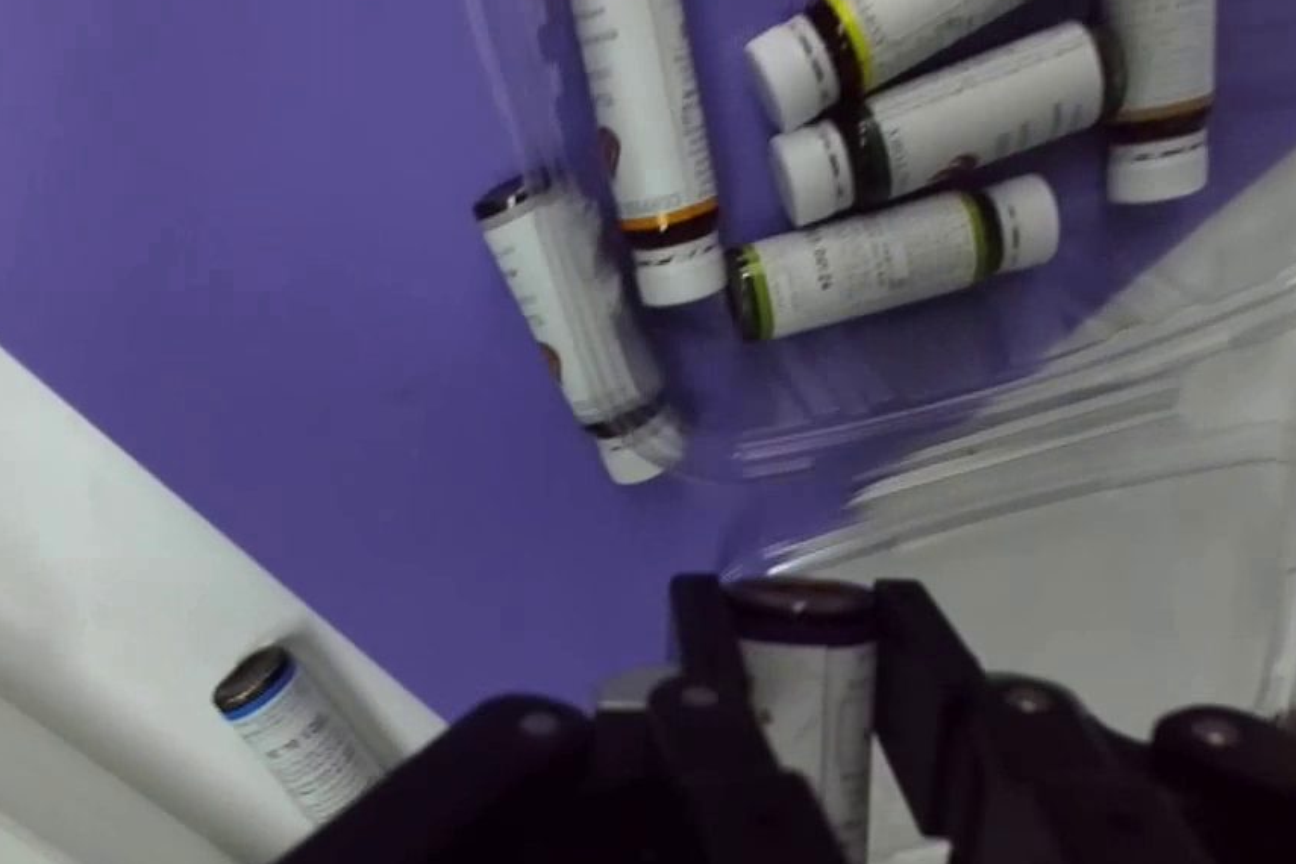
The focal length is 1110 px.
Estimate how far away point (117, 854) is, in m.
0.308
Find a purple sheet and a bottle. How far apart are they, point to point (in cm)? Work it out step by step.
Purple sheet: pixel (169, 162), depth ≈ 26.4 cm
Bottle: pixel (1031, 91), depth ≈ 24.8 cm
Difference in the image plane ≈ 19.9 cm
Depth difference = 26.4 − 24.8 = 1.6 cm
Distance = √(difference in the image plane² + depth difference²) = √(19.9² + 1.6²) = 20.0 cm
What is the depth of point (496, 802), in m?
0.106
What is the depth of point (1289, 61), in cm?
27.2
